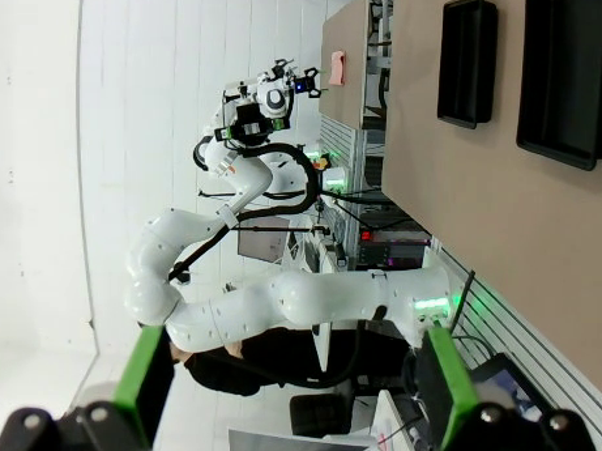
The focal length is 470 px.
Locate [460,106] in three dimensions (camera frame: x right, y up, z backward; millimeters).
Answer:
(251, 184, -689)

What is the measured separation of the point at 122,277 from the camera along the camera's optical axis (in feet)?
12.269

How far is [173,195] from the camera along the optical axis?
360.5 cm

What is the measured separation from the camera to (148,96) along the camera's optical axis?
3365 millimetres

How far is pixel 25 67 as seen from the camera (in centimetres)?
316.8

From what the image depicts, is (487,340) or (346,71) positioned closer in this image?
(487,340)

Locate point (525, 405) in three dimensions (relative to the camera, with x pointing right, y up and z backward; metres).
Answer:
(0.362, -0.293, -0.655)

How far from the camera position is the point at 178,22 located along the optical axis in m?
3.244

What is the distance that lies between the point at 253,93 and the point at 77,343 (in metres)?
3.746

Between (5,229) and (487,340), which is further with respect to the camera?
(5,229)

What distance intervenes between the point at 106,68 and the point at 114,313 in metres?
2.067

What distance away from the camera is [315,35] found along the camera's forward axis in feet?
11.182

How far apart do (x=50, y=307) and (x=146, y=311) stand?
343.6 cm

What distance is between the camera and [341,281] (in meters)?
0.989

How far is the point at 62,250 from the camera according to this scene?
11.850 ft

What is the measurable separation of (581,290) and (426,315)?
605 mm

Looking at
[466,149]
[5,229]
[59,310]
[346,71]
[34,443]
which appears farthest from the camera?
[59,310]

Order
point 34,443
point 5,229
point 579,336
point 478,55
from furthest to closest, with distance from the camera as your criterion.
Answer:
point 5,229 > point 478,55 > point 579,336 > point 34,443

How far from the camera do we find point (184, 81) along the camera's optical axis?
337.2 centimetres

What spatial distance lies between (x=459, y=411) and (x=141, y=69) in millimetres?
3661

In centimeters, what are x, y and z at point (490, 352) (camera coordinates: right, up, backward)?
(36.3, -24.5, -82.6)

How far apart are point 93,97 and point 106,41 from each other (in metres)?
0.455

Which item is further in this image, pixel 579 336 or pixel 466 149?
pixel 466 149
